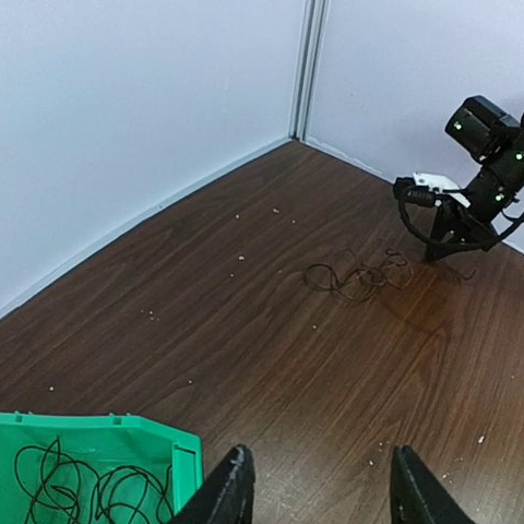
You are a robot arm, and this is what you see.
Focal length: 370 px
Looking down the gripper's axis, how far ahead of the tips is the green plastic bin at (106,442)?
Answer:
Around 9.7 cm
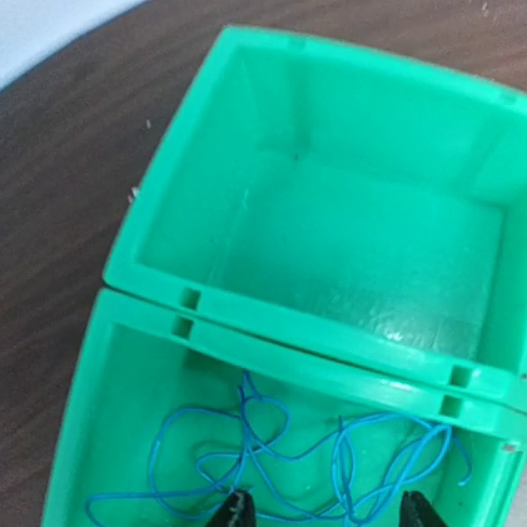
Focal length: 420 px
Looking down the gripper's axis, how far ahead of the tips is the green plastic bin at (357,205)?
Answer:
Around 15.5 cm
